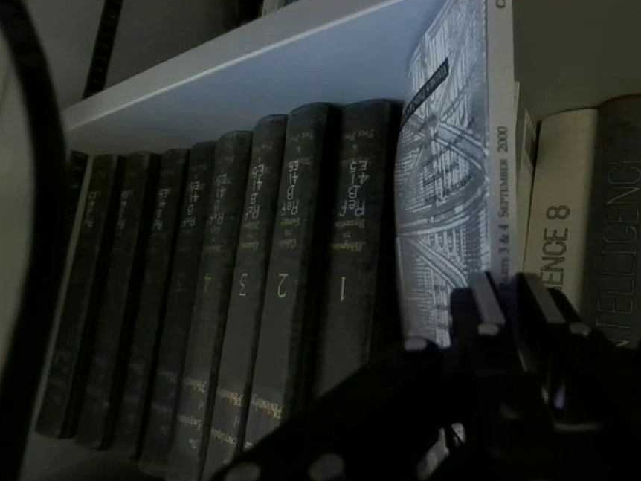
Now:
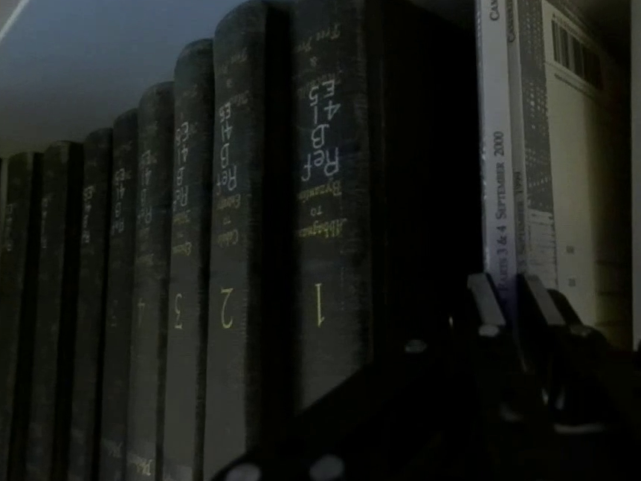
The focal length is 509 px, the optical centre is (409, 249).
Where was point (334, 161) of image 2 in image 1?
[361, 208]
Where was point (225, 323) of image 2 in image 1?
[280, 294]
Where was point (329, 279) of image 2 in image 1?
[350, 274]
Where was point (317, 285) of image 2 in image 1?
[343, 277]
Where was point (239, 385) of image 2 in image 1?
[286, 331]
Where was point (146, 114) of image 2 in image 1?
[225, 149]
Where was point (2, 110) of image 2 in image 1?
[117, 129]
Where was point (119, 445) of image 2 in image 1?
[175, 373]
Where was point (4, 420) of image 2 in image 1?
[71, 354]
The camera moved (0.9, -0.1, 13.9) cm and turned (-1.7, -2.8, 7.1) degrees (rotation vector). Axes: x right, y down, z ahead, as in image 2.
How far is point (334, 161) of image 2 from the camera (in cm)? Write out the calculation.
Match in image 1: (361, 208)
Lens distortion: small
Corrected for the turn = (361, 208) rotated by (1.7, 2.8, -7.1) degrees = (380, 198)
Shift in x = 380 − 334 = 46 px
Pixels from centre = 380 − 409 = -29 px
Depth = (focal length × move right − pixels from centre × move ahead) / shift = (509 × 0.9 − (-29) × 13.9) / 46 = (458.1 − (-403.1)) / 46 = 861.2 / 46 = 18.7 cm
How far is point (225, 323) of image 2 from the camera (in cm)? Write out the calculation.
Match in image 1: (280, 294)
Lens distortion: small
Corrected for the turn = (280, 294) rotated by (1.7, 2.8, -7.1) degrees = (312, 292)
Shift in x = 312 − 225 = 87 px
Pixels from centre = 312 − 409 = -97 px
Depth = (focal length × move right − pixels from centre × move ahead) / shift = (509 × 0.9 − (-97) × 13.9) / 87 = (458.1 − (-1348.3)) / 87 = 1806.4 / 87 = 20.8 cm
